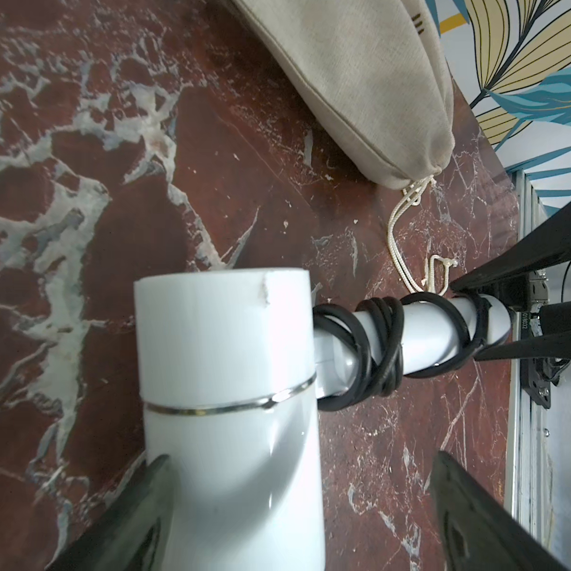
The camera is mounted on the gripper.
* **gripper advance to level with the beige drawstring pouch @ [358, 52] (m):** 0.192
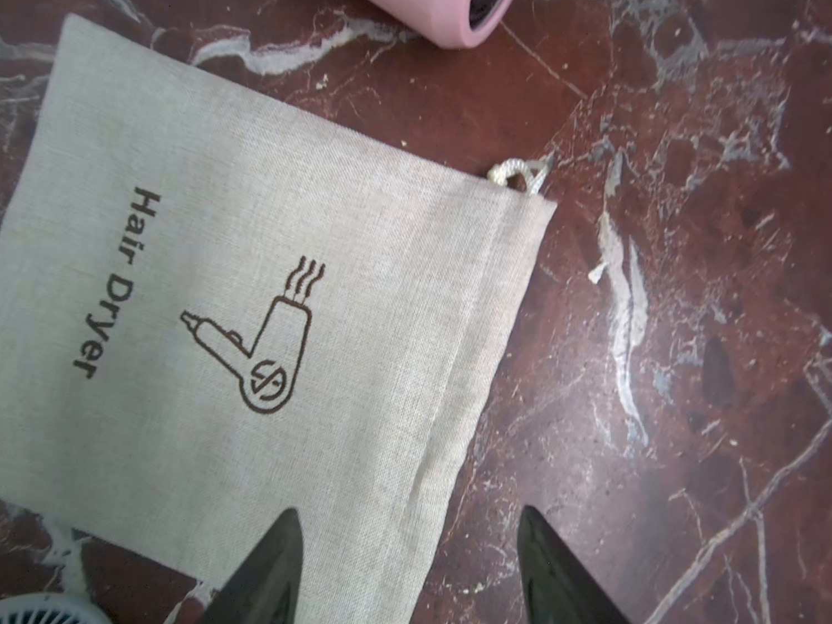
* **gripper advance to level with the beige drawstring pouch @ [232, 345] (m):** 0.093
